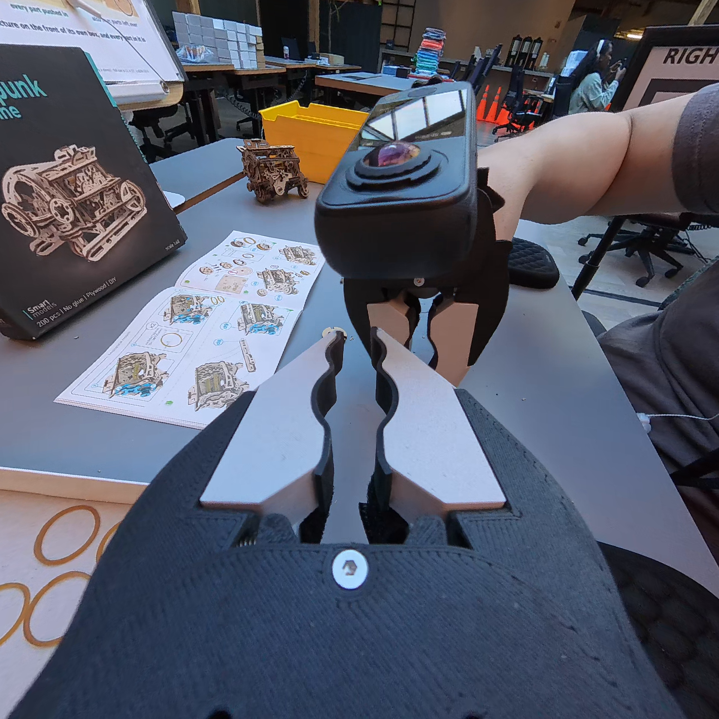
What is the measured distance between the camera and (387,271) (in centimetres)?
8.8

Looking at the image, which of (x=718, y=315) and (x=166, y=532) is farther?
(x=718, y=315)

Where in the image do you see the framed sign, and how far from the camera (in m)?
[684, 73], 0.565 m

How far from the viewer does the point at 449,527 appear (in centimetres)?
6.3

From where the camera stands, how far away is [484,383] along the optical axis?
28.1 centimetres

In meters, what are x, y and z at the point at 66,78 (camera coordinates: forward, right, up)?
(0.250, -0.243, 0.233)

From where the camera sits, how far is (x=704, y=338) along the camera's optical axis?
276mm

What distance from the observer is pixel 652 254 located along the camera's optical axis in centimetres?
253.4

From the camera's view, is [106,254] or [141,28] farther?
[141,28]

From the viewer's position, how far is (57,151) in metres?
0.248

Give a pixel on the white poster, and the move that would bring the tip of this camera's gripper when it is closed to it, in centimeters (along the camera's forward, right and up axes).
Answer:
(89, 35), offset (16.3, -28.2, 32.5)

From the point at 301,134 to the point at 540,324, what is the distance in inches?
20.83

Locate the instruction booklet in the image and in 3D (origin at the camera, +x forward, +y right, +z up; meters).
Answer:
(202, 323), at (0.285, -0.149, 0.034)

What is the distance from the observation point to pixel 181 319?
28.4cm

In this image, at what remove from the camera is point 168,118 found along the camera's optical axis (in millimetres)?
3409

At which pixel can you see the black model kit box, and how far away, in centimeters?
(77, 186), 26.2 centimeters

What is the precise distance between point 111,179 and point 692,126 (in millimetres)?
525

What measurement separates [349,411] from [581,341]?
11.37 inches

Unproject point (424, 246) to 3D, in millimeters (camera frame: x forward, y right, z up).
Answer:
(79, 17, 29)

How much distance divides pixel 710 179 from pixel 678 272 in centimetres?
303.7

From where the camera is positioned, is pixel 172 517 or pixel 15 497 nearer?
pixel 172 517
